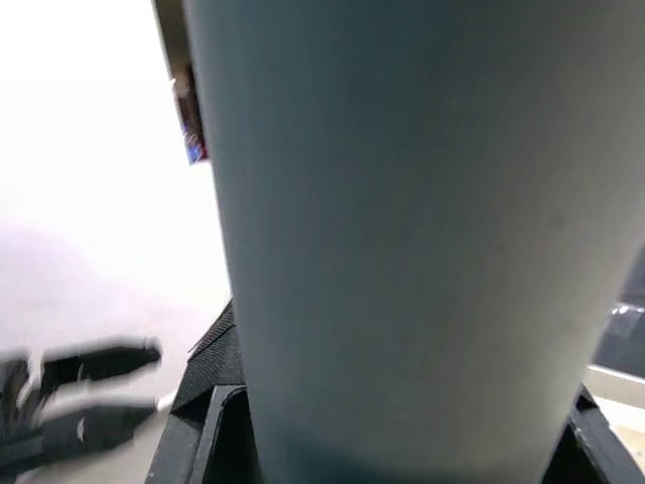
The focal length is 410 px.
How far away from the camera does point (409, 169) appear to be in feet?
0.157

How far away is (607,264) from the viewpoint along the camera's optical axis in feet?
0.168

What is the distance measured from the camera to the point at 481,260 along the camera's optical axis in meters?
0.050

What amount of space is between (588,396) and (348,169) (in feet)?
0.193

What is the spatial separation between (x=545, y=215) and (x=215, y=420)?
0.055 m

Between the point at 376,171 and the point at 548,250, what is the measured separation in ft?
0.076

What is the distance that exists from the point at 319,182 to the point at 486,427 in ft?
0.138

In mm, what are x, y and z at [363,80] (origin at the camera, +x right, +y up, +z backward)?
(4, 18, -46)

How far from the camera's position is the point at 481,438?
0.059 meters

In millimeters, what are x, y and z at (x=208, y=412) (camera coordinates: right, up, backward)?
(-19, -27, -64)

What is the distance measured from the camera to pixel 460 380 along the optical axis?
0.178 ft

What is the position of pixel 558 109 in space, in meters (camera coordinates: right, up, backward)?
(0.027, 0.015, -0.047)

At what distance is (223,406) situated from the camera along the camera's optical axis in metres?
0.065

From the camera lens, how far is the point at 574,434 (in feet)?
0.215

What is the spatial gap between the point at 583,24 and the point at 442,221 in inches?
0.99

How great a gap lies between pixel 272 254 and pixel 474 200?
2.7cm

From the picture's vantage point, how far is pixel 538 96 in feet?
0.153

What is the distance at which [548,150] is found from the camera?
4.8 cm
